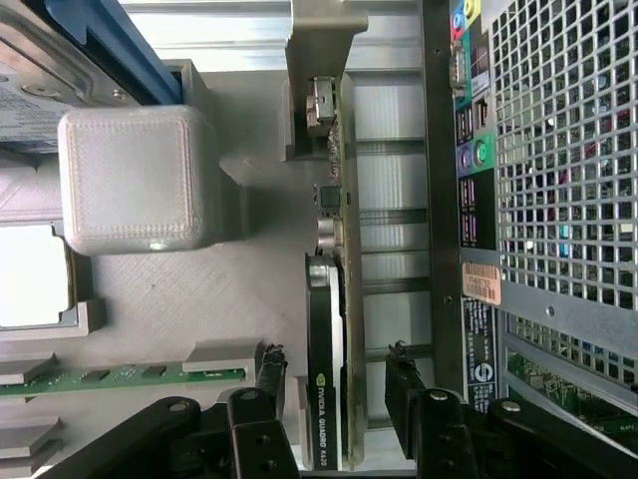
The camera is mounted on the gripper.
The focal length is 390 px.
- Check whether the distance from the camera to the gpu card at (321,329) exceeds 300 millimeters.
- no
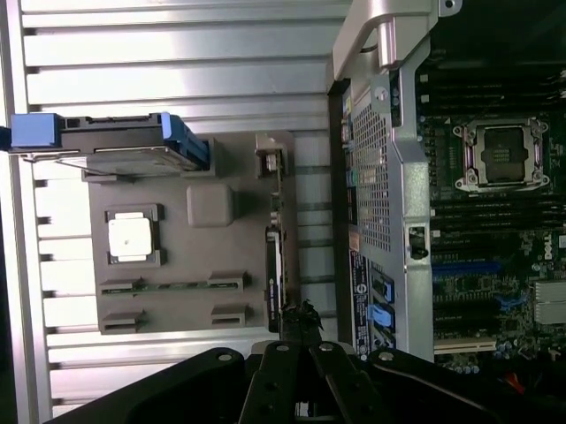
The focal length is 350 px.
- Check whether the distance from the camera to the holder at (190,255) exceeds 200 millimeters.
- yes
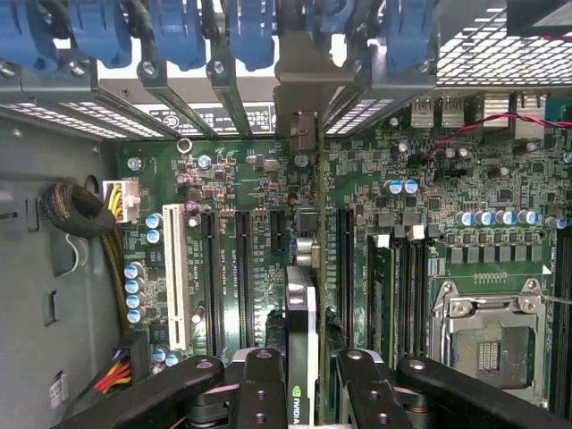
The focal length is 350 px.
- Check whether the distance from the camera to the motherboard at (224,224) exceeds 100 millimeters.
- yes
